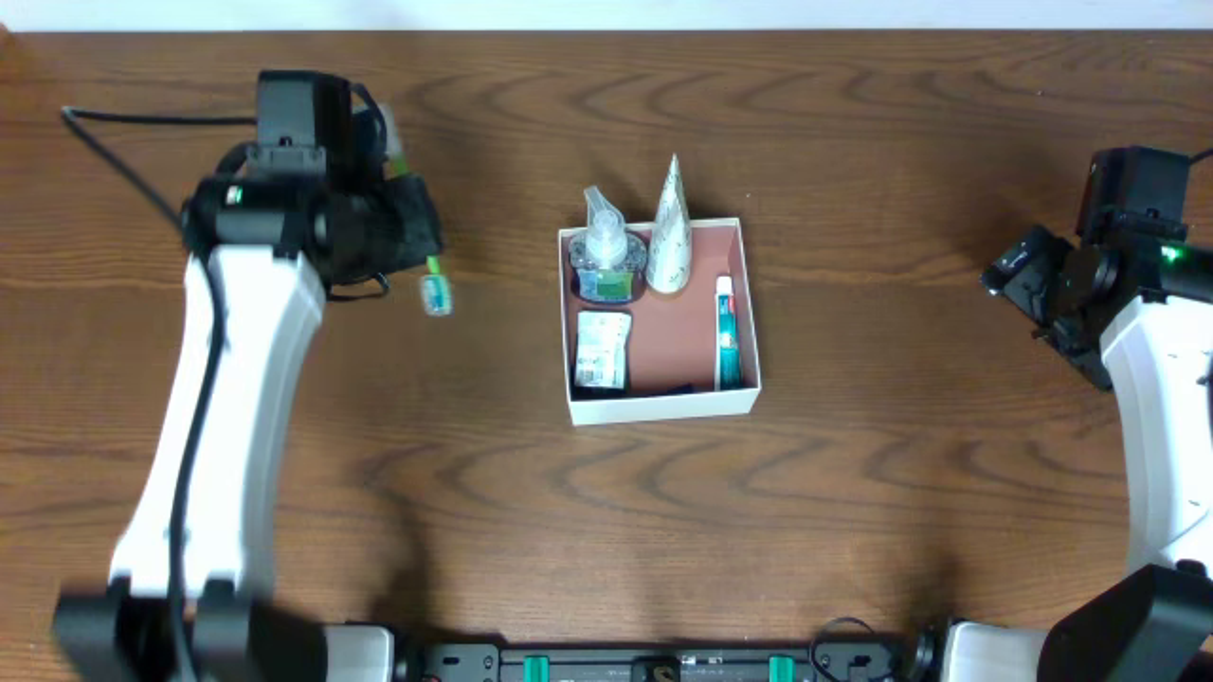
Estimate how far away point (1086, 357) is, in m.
0.698
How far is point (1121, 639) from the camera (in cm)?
41.9
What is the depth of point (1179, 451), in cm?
45.4
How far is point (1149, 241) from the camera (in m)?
0.535
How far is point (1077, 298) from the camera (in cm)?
57.2
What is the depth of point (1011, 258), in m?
0.737
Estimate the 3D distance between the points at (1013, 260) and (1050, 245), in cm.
3.4
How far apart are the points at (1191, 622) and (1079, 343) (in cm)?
34.5
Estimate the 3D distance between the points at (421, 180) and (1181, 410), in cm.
51.2
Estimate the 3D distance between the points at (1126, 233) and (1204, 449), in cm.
15.2
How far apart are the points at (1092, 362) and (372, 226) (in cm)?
57.2
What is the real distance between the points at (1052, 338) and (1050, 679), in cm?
31.9
